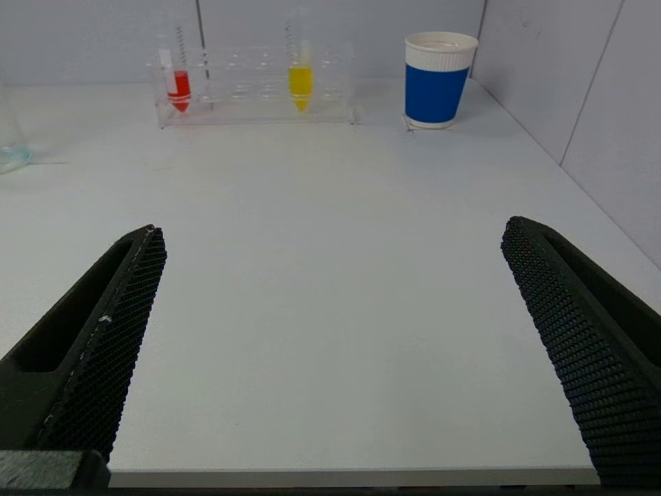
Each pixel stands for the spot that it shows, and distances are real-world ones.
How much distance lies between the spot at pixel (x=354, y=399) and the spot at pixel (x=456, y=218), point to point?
20.2 centimeters.
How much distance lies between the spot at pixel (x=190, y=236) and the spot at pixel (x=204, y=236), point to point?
1.1 centimeters.
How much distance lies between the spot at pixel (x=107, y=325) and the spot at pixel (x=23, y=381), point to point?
1.8 centimeters.
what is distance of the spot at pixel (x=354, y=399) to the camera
24.4 centimeters.
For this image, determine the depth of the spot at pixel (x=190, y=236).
35.8 centimeters.
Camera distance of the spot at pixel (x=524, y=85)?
54.0 centimeters.
